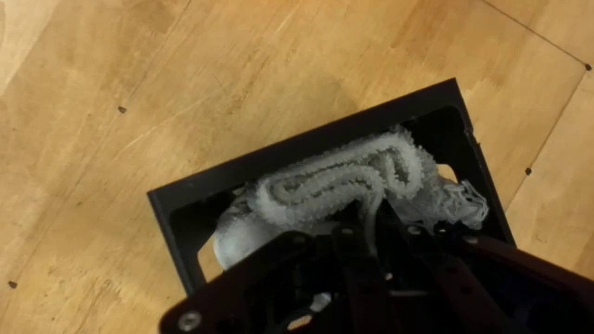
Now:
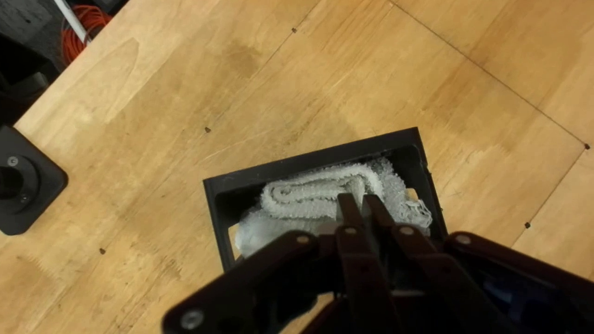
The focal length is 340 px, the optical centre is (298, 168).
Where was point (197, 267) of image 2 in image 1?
[141, 284]
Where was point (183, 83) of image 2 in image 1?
[77, 52]
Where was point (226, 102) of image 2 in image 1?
[140, 69]
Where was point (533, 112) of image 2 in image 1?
[524, 32]
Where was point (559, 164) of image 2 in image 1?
[559, 93]
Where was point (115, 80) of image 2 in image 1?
out of view
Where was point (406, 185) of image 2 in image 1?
moved
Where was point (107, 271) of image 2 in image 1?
[25, 307]
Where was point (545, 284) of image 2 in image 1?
on the gripper
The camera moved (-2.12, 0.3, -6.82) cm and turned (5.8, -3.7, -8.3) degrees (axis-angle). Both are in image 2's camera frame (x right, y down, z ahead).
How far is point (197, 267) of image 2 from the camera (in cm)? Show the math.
Same point in image 1: (141, 284)
Lens distortion: small
Without the rotation = (141, 284) rotated by (-5.8, 3.7, 8.3) degrees = (144, 297)
Parallax in x = 144 - 197 = -53 px
Pixels from centre = 144 - 298 = -154 px
Depth = (focal length * move right - pixels from centre * move ahead) / parallax = (340 * (-2.12) - (-154) * (-6.82)) / (-53) = (-720.8 - 1050.28) / (-53) = -1771.08 / (-53) = 33.4 cm
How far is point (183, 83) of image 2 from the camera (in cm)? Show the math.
Same point in image 1: (77, 52)
Lens distortion: small
Without the rotation = (77, 52) rotated by (-5.8, 3.7, 8.3) degrees = (128, 66)
Parallax in x = 128 - 183 = -55 px
Pixels from centre = 128 - 298 = -170 px
Depth = (focal length * move right - pixels from centre * move ahead) / parallax = (340 * (-2.12) - (-170) * (-6.82)) / (-55) = (-720.8 - 1159.4) / (-55) = -1880.2 / (-55) = 34.2 cm
